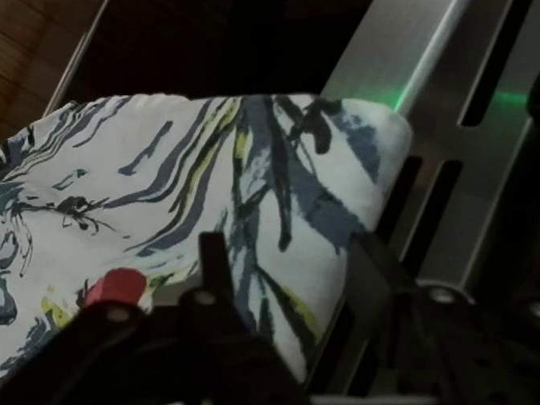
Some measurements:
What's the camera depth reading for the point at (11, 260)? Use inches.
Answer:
11.8 in
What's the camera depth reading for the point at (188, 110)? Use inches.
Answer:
10.3 in
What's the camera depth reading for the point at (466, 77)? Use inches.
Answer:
9.4 in
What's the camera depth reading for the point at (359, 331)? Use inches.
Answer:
8.8 in
